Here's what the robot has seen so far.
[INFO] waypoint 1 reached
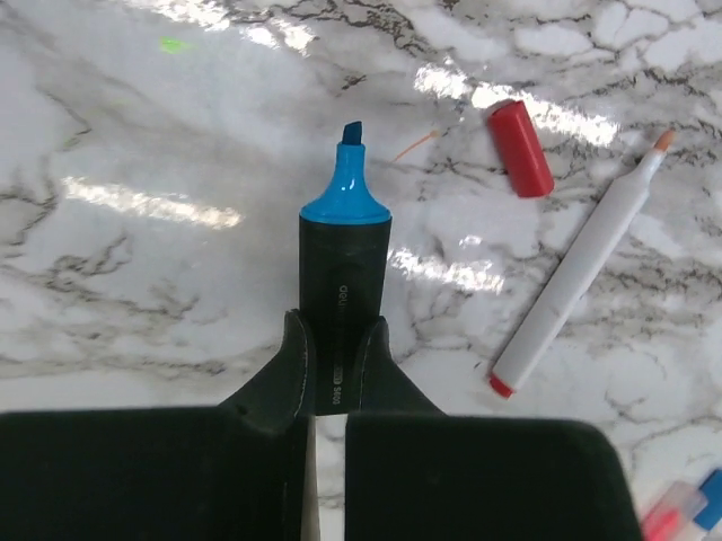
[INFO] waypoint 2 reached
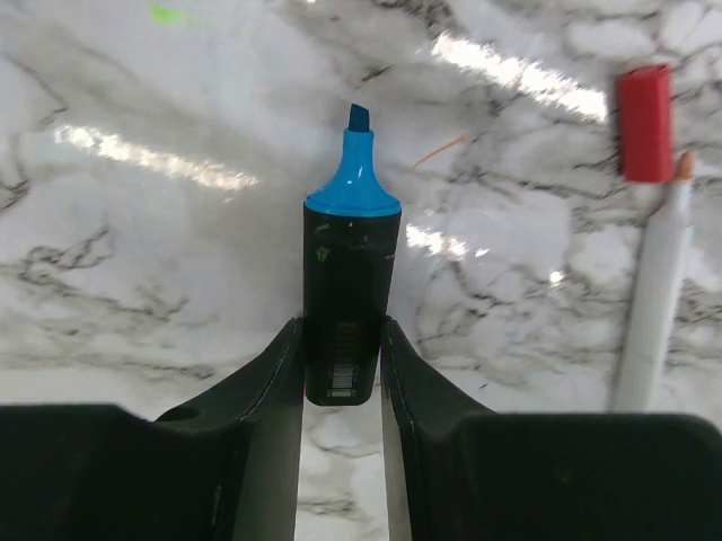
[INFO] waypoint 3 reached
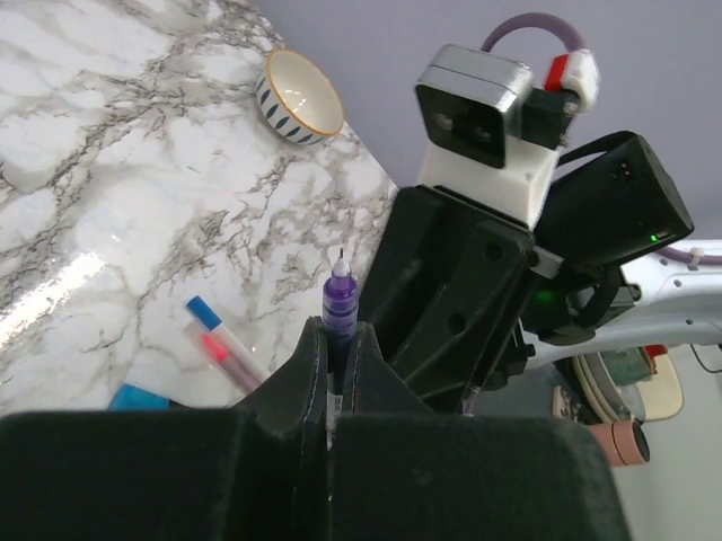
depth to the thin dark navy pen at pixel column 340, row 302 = 0.120 m
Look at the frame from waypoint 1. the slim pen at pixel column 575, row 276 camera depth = 0.161 m
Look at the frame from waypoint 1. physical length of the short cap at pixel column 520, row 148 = 0.033 m
